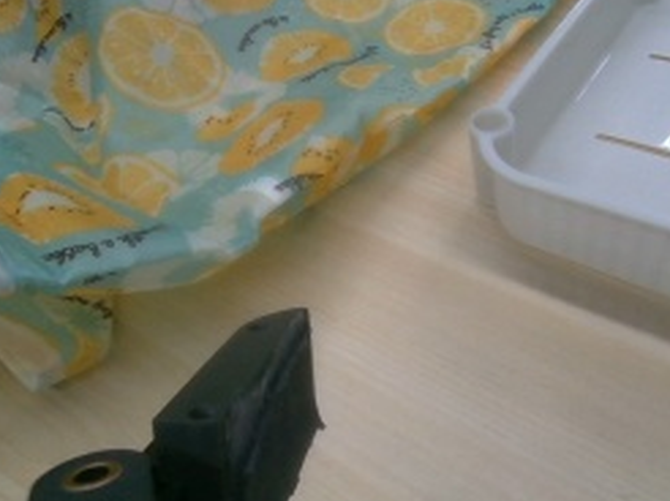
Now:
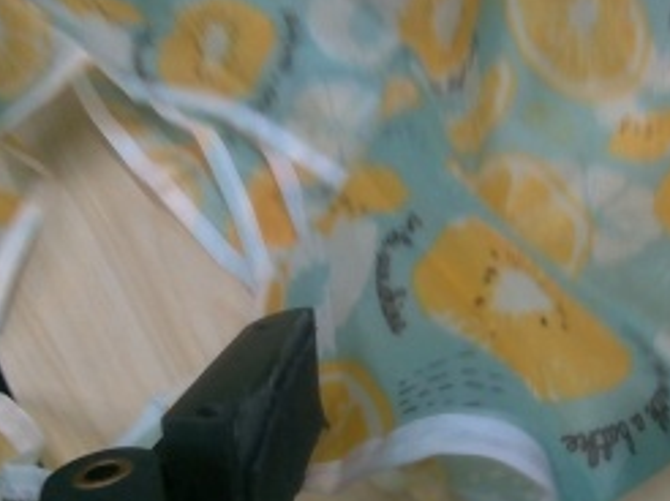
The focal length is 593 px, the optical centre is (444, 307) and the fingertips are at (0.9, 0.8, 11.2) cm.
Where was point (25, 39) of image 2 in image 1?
out of view
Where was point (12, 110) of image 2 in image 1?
out of view
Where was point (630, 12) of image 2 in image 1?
[205, 48]
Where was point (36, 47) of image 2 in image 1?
out of view
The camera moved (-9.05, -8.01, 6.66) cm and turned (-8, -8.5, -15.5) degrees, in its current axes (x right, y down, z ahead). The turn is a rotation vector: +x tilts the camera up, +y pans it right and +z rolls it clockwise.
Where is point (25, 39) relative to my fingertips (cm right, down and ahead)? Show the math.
Same point in image 1: out of view, so can't triangulate
Estimated depth ≈ 21.0 cm
Right of the camera ≈ -15.0 cm
Down from the camera ≈ -9.6 cm
From the fingertips = (right, down, depth) − fingertips = (-15.0, -9.6, 21.0) − (0.9, 0.8, 11.2) = (-15.9, -10.4, 9.8) cm
Would the fingertips close on that exact spot? no
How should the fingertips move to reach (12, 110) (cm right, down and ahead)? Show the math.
Same point in image 1: out of view, so can't triangulate
Estimated depth ≈ 21.0 cm
Right of the camera ≈ -15.5 cm
Down from the camera ≈ -7.1 cm
From the fingertips = (right, down, depth) − fingertips = (-15.5, -7.1, 21.0) − (0.9, 0.8, 11.2) = (-16.4, -7.9, 9.8) cm
Would the fingertips close on that exact spot? no
